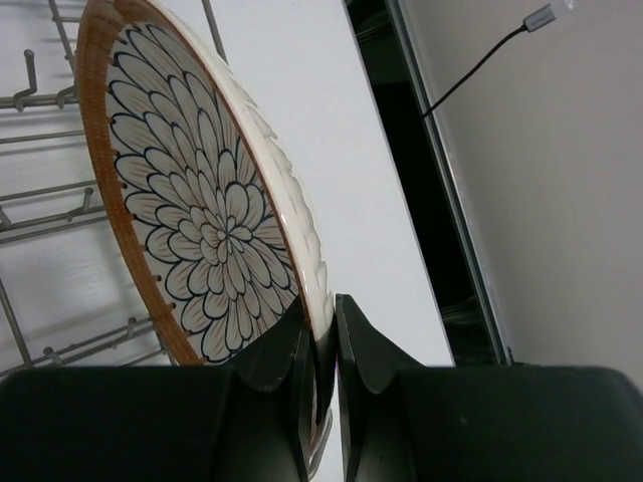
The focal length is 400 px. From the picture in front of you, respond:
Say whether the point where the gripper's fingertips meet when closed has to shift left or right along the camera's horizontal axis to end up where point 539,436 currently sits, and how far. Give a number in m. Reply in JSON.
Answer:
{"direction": "right", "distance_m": 0.019}

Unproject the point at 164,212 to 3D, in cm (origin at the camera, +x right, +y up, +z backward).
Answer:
(-9.4, 1.9, -22.6)

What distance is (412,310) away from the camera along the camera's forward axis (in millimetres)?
532

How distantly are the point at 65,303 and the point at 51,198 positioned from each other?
83 millimetres

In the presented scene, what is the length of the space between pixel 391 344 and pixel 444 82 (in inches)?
26.12

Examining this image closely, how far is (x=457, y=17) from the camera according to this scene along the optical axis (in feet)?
2.00

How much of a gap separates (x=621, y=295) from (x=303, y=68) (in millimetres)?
529

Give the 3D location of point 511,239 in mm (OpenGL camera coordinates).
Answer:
(303, 10, -652)

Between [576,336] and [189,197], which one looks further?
[576,336]

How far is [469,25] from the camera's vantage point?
1.969ft

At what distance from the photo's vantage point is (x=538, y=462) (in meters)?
0.03

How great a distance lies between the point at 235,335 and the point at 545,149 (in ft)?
1.78

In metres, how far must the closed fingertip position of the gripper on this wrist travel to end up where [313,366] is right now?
0.04

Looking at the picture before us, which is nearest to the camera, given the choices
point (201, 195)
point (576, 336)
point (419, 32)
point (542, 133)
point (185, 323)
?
point (201, 195)

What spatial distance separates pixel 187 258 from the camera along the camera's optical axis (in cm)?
23.1

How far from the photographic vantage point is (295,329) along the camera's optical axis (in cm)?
10.5

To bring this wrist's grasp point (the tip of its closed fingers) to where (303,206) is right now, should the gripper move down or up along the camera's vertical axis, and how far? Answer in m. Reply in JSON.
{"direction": "up", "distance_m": 0.033}

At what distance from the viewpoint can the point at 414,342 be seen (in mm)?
528

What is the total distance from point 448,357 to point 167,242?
1.496 feet

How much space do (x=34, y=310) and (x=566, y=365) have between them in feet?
2.36

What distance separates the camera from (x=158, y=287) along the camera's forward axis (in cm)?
24.2

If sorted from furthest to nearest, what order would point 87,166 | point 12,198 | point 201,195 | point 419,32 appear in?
1. point 419,32
2. point 87,166
3. point 12,198
4. point 201,195

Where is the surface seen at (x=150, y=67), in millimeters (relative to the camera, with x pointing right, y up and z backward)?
(-80, 80, -175)

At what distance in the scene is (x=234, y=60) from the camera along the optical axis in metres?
0.42

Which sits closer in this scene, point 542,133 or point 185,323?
point 185,323

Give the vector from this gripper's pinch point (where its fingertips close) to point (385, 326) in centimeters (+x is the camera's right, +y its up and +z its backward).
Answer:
(7.4, -8.1, -35.2)

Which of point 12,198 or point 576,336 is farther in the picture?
point 576,336
